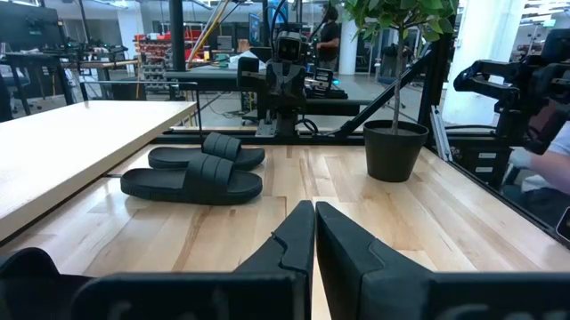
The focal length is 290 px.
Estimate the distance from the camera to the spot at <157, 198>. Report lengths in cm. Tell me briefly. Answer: Depth: 49.4 cm.
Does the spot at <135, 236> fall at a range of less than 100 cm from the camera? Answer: Yep
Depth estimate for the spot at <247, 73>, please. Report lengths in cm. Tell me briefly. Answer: Somewhere near 58.0 cm.
